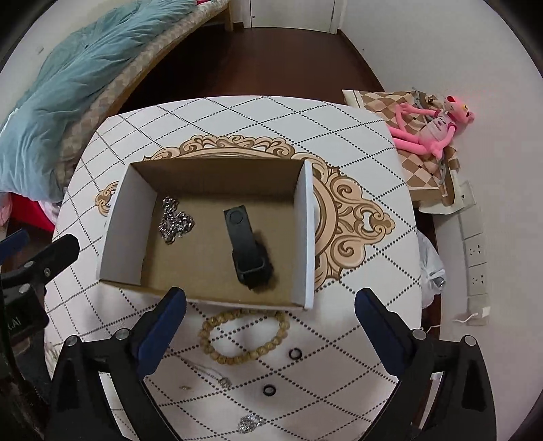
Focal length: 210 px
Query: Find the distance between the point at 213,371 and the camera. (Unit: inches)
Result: The depth is 6.9 inches.
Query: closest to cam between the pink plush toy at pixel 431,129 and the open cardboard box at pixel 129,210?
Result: The open cardboard box is closest.
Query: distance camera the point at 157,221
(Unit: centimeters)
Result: Roughly 22.3 centimeters from the viewpoint.
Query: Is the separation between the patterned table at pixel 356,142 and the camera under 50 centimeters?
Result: Yes
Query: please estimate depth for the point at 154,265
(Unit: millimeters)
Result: The point at 154,265 sits about 208 millimeters away.
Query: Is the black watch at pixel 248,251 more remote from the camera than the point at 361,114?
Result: No
